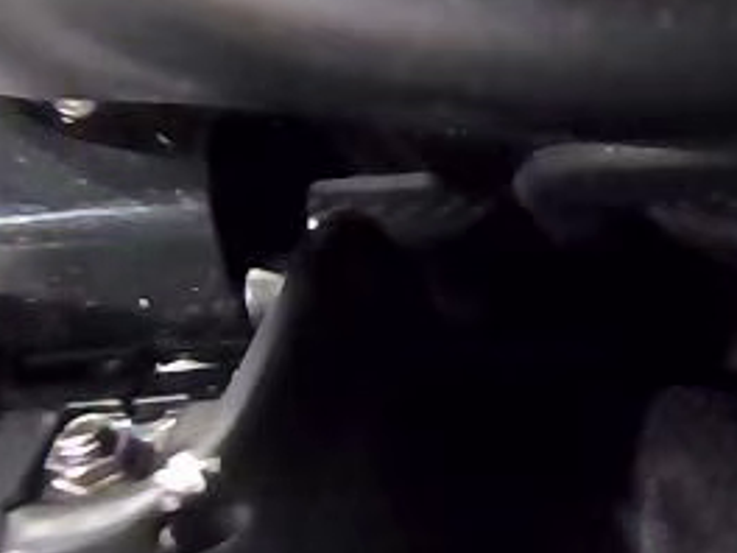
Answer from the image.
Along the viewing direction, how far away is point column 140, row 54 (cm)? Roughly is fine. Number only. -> 6
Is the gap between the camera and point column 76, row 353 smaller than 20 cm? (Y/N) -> Y.
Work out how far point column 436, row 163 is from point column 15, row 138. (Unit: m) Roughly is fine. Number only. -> 0.03
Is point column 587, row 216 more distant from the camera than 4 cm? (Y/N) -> Y.
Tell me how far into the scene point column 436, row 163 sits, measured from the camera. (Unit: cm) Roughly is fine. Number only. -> 7
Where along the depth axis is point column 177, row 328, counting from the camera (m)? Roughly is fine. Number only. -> 0.07
